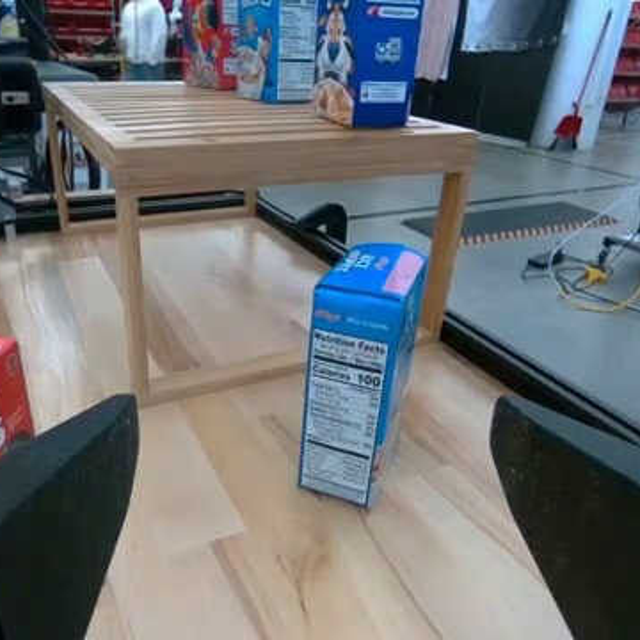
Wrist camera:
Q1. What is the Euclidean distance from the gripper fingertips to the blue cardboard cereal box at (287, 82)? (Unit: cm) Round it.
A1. 45

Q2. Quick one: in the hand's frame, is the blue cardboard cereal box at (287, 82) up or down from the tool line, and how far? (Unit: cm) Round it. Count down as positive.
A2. -8

